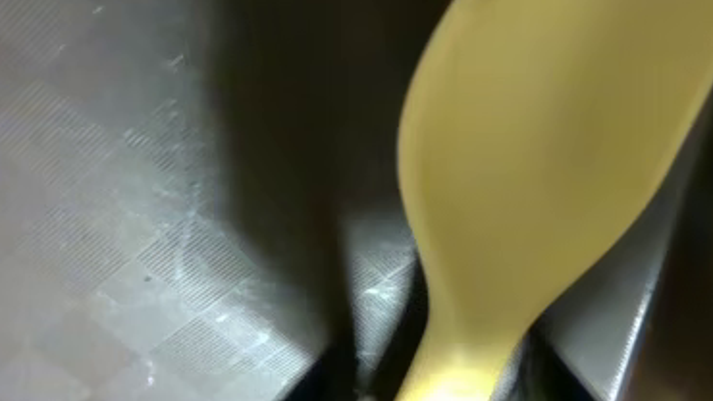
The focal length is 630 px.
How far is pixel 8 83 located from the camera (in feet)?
0.27

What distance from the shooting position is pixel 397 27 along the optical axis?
0.238ft

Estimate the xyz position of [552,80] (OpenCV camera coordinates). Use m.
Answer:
(0.023, -0.014, 0.070)

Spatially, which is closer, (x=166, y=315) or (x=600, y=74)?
(x=600, y=74)

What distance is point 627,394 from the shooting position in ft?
0.32

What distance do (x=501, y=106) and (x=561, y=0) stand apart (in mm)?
14

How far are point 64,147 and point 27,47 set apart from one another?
0.52 inches

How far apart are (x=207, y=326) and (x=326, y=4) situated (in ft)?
0.17

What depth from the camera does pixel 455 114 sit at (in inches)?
2.86

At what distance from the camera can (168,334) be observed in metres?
0.10

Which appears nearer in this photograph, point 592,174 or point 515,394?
point 592,174

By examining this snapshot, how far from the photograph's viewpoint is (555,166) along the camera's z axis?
0.07 m

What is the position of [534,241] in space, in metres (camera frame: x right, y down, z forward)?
(0.023, 0.005, 0.080)

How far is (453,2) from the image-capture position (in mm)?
69

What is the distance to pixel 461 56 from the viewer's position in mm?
70

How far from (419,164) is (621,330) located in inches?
1.68

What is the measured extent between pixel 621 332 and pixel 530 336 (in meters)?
0.01

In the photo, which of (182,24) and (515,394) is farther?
(515,394)

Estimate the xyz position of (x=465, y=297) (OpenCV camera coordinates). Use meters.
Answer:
(0.015, 0.013, 0.083)

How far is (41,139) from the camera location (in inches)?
3.33

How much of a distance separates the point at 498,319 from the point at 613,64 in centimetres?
3.7
